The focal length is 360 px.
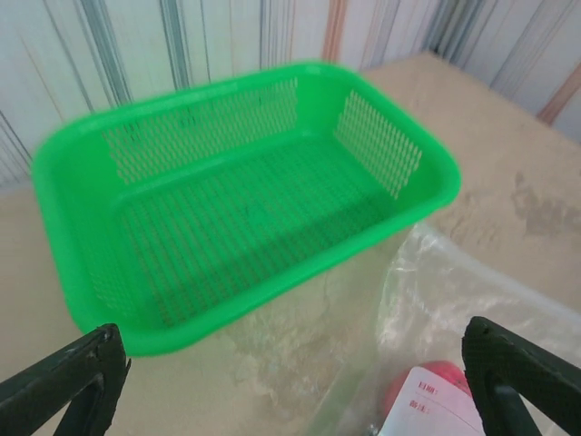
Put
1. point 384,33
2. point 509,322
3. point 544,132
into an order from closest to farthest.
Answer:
point 509,322 < point 544,132 < point 384,33

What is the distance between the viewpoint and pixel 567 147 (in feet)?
1.83

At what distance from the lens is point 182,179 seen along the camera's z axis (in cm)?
44.1

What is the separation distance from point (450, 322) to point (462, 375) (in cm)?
9.5

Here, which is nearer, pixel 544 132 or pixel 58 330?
pixel 58 330

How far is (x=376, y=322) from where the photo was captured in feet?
1.17

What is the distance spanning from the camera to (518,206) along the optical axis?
470mm

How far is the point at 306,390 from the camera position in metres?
0.31

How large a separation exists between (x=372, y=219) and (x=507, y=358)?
361 millimetres

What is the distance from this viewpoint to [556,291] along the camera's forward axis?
39.6 centimetres

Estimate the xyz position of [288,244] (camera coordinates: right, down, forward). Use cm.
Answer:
(0.2, 3.2, 39.7)

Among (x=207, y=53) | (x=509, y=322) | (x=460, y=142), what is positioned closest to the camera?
(x=509, y=322)

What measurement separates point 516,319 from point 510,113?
0.39 meters

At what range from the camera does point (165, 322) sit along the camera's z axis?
0.33 metres

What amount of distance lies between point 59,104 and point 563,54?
2.517 ft

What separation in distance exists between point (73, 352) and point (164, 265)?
30.2 centimetres

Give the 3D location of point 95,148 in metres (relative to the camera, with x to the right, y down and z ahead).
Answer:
(-0.199, -0.070, 0.366)

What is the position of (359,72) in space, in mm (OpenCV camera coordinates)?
(133, -261, 641)

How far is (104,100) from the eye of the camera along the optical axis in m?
0.44

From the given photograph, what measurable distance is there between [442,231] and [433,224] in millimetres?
13

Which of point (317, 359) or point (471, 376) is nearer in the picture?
point (471, 376)

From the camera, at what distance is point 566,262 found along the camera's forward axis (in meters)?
0.42
